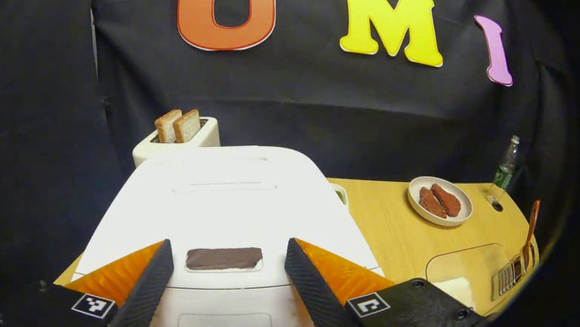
Prompt: Which is nearer in depth, the point at (233, 84) or the point at (296, 279)?
Response: The point at (296, 279) is closest.

Prompt: How much distance separates the camera from the point at (161, 10), in mm?
Response: I'd say 426 millimetres.

Prompt: What's the camera's distance to the point at (80, 249), in mm?
Response: Around 476 millimetres.

Prompt: What's the z-distance of the point at (168, 276) from the camera, in mm?
Response: Looks like 117 millimetres.

Prompt: what depth is the point at (270, 210) at
(in mm)
Response: Around 200 millimetres.

Prompt: What depth does the camera see the point at (361, 303) at, in mm?
Response: 78 millimetres, roughly.

Prompt: Measure the point at (296, 279) to the point at (161, 10), straight line. (in mm)
Response: The distance is about 698 millimetres.

Prompt: What distance is there between the point at (270, 210) and the point at (361, 303), in mm?
Response: Roughly 133 millimetres in a straight line.

